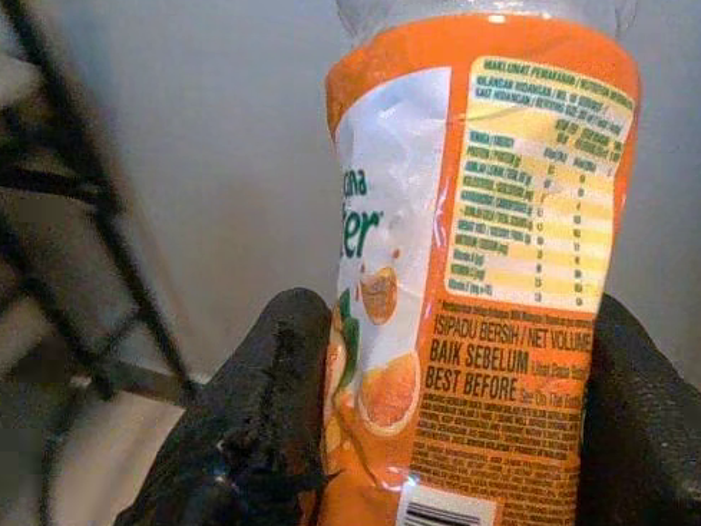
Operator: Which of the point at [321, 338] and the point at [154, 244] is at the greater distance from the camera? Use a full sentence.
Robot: Between the point at [321, 338] and the point at [154, 244], the greater distance from the camera belongs to the point at [154, 244].
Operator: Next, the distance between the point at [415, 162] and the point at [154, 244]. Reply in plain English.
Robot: Straight-line distance, the point at [415, 162] to the point at [154, 244]: 83.1 cm.
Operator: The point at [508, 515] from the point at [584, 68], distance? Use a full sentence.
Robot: The actual distance between the point at [508, 515] and the point at [584, 68] is close to 5.3 cm.
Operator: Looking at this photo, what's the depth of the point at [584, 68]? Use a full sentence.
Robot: Seen from the camera, the point at [584, 68] lies at a depth of 6.7 cm.
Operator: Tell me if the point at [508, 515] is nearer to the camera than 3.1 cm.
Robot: no
